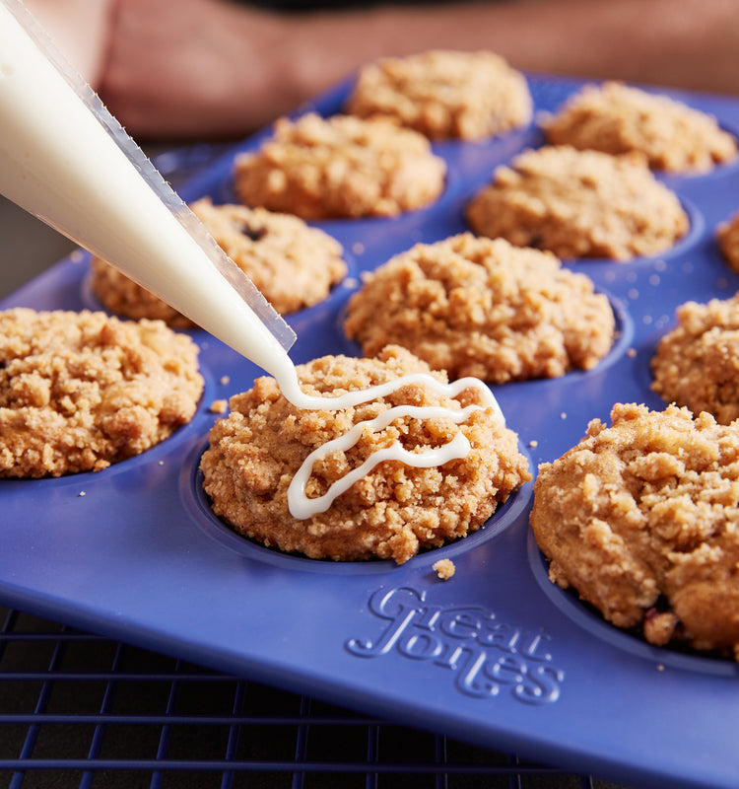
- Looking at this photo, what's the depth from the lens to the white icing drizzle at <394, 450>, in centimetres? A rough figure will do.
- 29 cm
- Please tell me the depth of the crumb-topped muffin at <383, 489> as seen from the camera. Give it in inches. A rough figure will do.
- 12 in
